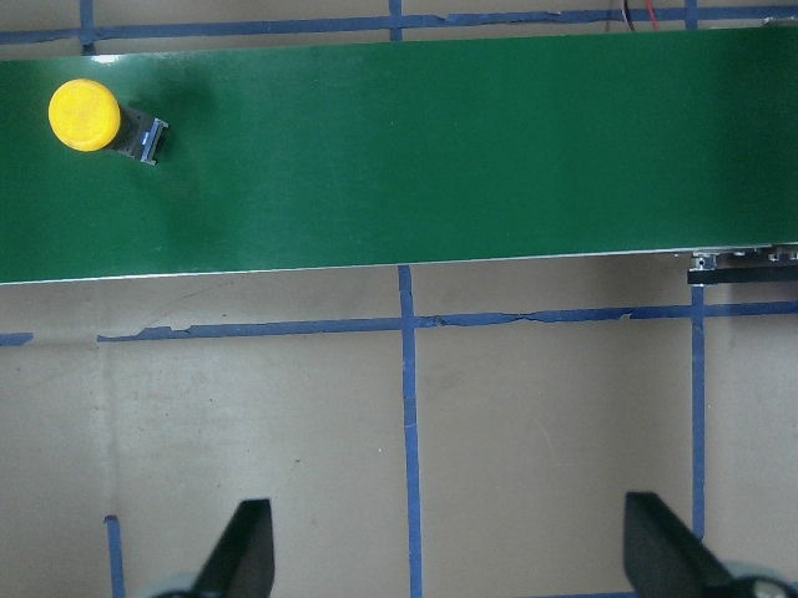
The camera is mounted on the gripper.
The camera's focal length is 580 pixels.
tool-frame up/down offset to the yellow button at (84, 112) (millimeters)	146 up
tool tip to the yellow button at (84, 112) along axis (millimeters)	195
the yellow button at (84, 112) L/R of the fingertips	left
